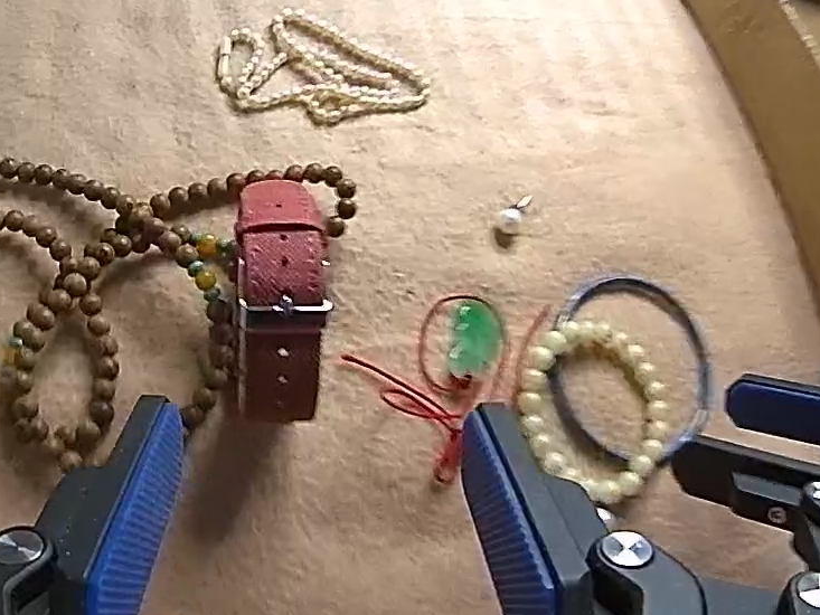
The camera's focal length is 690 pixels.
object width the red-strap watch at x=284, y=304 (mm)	21
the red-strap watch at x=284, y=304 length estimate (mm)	61
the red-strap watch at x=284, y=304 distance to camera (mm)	153
